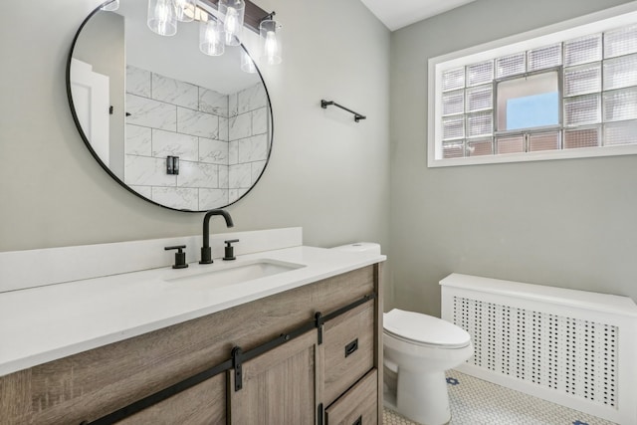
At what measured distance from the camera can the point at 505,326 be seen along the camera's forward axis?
1975mm

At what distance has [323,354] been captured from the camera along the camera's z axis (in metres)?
1.06

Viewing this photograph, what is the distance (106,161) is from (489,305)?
2225mm

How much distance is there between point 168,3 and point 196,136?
0.48 metres

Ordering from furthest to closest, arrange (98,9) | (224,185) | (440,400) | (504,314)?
1. (504,314)
2. (440,400)
3. (224,185)
4. (98,9)

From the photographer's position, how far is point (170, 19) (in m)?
1.15

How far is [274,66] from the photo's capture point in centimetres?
163

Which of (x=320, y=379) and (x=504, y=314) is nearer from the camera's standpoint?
(x=320, y=379)

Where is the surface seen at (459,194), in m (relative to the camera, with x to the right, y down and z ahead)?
(1.10, -0.14, 2.41)

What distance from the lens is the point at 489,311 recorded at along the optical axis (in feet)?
6.66

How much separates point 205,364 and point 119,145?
0.80 m

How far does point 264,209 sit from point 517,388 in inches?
75.1

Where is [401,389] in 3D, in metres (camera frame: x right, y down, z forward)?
(0.47, 0.99, 1.73)

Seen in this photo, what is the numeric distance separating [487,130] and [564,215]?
2.70 feet

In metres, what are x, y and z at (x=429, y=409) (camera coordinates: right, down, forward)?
(0.59, 1.05, 1.64)

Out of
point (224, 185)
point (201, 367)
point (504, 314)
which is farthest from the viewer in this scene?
point (504, 314)

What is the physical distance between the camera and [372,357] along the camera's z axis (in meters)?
1.36

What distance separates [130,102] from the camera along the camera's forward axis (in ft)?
3.60

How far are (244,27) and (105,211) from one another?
104 centimetres

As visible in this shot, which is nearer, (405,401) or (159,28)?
(159,28)

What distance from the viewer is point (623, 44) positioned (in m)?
1.97

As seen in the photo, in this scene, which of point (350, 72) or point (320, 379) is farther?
point (350, 72)

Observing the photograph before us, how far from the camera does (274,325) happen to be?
0.90m
